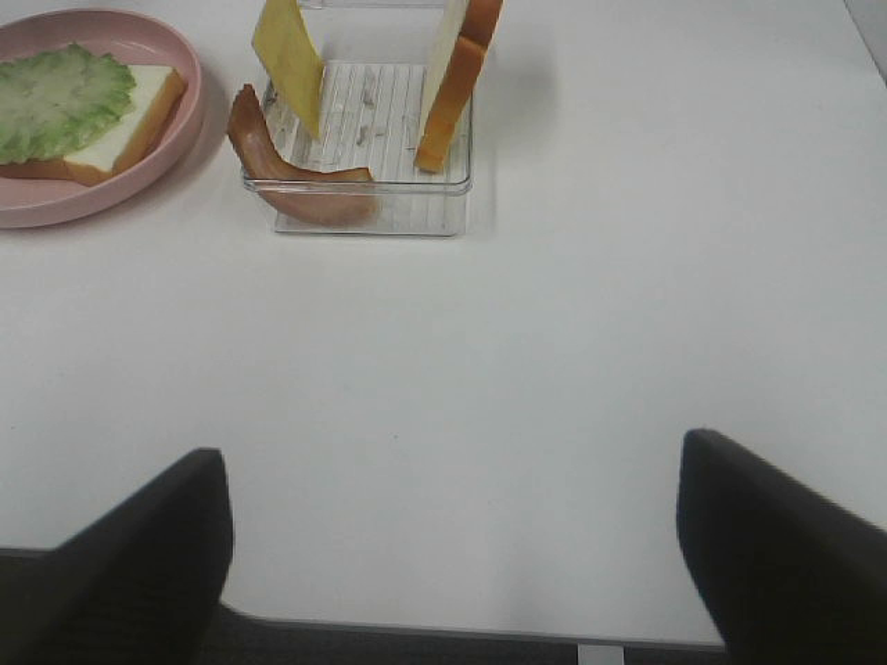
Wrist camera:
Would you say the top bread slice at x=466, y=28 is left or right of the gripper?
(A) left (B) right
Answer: (B)
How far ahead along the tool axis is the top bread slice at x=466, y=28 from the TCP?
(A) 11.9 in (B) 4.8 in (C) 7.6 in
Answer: (A)
